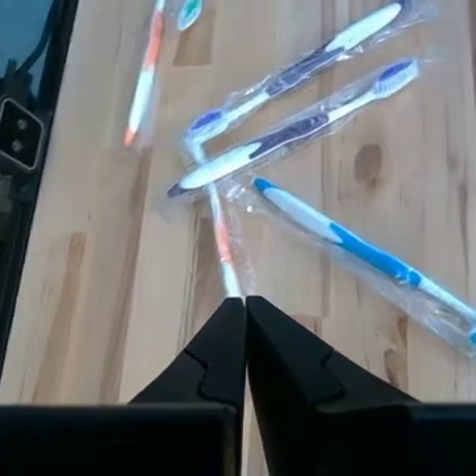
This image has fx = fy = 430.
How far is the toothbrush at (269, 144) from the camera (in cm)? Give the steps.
Real span ~ 18.9 cm
Opposite edges: (170, 196), (418, 66)
Span in pixels = sqrt((418 - 170)**2 + (196 - 66)**2) = 280 px
Distance from the camera = focal length * real span / span in pixels = 430 * 18.9 / 280 = 29.0 cm
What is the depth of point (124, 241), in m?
0.310
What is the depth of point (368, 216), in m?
0.270
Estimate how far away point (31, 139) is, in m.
0.334
